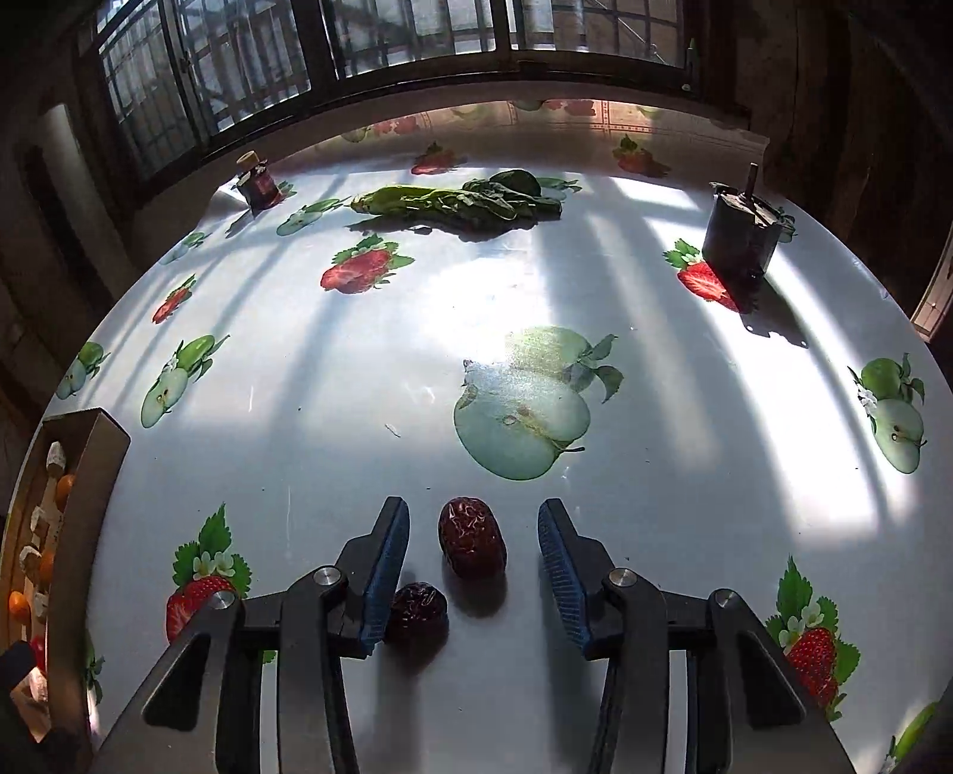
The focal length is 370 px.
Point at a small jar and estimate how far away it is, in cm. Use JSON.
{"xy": [257, 181], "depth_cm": 41.0}
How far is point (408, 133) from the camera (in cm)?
40.9
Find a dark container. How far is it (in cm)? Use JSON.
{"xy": [742, 237], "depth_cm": 18.2}
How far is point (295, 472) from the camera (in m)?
0.158
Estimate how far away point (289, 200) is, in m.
0.423
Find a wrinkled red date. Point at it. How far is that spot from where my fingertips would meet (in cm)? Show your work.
Where the fingertips would meet: pixel (473, 512), depth ≈ 12.9 cm
Wrinkled red date: pixel (471, 539), depth ≈ 11.7 cm
Forward = object depth − fingertip depth = 11.7 − 12.9 = -1.2 cm
Right of the fingertips ≈ -0.1 cm
Down from the fingertips ≈ 0.6 cm
Distance = √(forward² + right² + down²) = √((-1.2)² + (-0.1)² + 0.6²) = 1.3 cm
